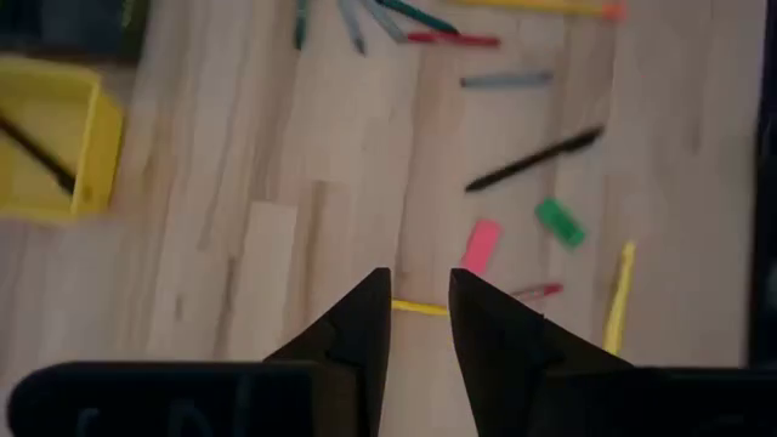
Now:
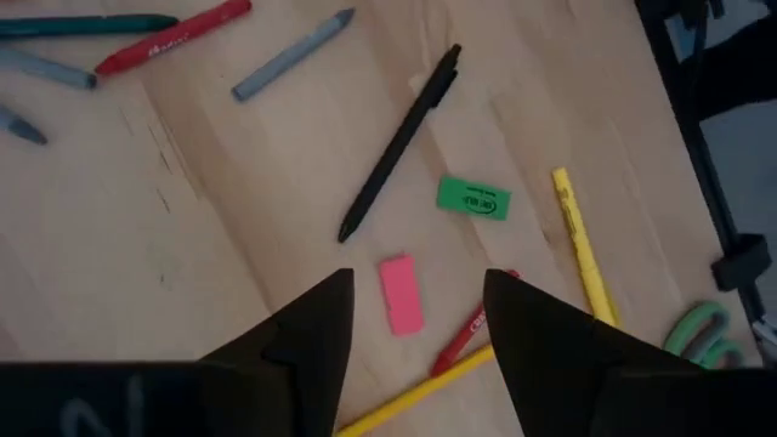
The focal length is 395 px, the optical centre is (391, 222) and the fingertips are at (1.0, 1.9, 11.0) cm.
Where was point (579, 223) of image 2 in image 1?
[624, 287]
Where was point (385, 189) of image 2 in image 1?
[507, 180]
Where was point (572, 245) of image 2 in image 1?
[611, 297]
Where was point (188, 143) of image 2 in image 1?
[423, 91]
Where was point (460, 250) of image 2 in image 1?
[534, 248]
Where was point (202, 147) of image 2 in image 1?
[428, 97]
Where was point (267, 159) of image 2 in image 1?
[455, 123]
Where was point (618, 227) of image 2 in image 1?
[654, 313]
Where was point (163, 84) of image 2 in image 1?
[430, 58]
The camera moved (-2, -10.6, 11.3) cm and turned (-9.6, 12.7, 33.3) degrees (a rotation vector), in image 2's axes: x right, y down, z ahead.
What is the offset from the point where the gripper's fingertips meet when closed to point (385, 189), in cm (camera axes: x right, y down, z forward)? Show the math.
In image 1: (507, 180)
Lens distortion: small
Corrected for the turn = (507, 180) rotated by (9.6, -12.7, -33.3) degrees = (363, 83)
Disparity in y = 83 − 189 = -106 px
Pixels from centre = 83 − 222 = -139 px
Depth = (focal length × move down − pixels from centre × move ahead) ÷ disparity = (395 × (-10.6) − (-139) × 11.3) ÷ (-106) = (-4187 − (-1570.7)) ÷ (-106) = -2616.3 ÷ (-106) = 24.7 cm
Right of the camera = (x − centre x) × depth ÷ focal length = (385 − 391) × 24.7 ÷ 395 = -0.4 cm
Down from the camera = (y − centre y) × depth ÷ focal length = (189 − 222) × 24.7 ÷ 395 = -2.1 cm
From the fingertips = (right, down, depth) − fingertips = (-0.4, -2.1, 24.7) − (1.0, 1.9, 11.0) = (-1.4, -4.0, 13.7) cm
Would closing now pinch that exact spot? no
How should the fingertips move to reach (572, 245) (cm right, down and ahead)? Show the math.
In image 1: (611, 297)
Lens distortion: small
Corrected for the turn = (611, 297) rotated by (9.6, -12.7, -33.3) degrees = (499, 132)
Disparity in y = 132 − 245 = -113 px
Pixels from centre = 132 − 222 = -90 px
Depth = (focal length × move down − pixels from centre × move ahead) ÷ disparity = (395 × (-10.6) − (-90) × 11.3) ÷ (-113) = (-4187 − (-1017)) ÷ (-113) = -3170 ÷ (-113) = 28.1 cm
Right of the camera = (x − centre x) × depth ÷ focal length = (572 − 391) × 28.1 ÷ 395 = 12.9 cm
Down from the camera = (y − centre y) × depth ÷ focal length = (245 − 222) × 28.1 ÷ 395 = 1.6 cm
From the fingertips = (right, down, depth) − fingertips = (12.9, 1.6, 28.1) − (1.0, 1.9, 11.0) = (11.9, -0.3, 17.1) cm
Would closing now pinch that exact spot? no
